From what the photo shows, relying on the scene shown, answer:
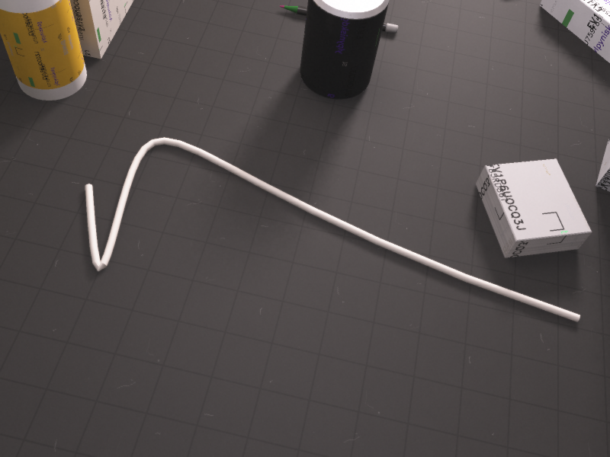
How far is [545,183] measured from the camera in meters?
0.619

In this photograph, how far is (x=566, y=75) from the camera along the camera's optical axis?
0.746m

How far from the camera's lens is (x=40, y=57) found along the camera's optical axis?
61.2cm

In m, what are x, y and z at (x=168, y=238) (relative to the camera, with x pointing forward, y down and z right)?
(0.585, 0.009, -0.117)

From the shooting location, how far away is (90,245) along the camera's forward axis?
0.568 m

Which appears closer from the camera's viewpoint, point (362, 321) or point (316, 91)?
point (362, 321)

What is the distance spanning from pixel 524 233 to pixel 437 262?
7.9cm

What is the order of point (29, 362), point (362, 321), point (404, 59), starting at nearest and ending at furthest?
point (29, 362) < point (362, 321) < point (404, 59)

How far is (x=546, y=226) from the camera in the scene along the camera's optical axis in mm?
593

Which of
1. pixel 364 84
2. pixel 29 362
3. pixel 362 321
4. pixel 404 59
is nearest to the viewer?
pixel 29 362

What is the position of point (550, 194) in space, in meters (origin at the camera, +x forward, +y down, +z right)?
(0.613, -0.031, 0.222)

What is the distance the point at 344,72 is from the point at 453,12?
0.691 feet

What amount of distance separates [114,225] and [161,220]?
1.57 inches

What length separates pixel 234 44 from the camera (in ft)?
2.373

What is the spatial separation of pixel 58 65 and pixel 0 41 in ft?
0.375

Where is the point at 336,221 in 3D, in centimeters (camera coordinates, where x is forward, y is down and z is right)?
(60.4, -0.6, 2.8)

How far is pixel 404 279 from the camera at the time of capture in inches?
23.04

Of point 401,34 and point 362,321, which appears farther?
point 401,34

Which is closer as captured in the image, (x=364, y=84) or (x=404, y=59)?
(x=364, y=84)

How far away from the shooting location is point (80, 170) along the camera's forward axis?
2.019 ft

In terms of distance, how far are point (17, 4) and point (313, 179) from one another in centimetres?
29.2

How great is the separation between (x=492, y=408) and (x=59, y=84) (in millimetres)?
484

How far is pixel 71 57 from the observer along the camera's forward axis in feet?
2.078
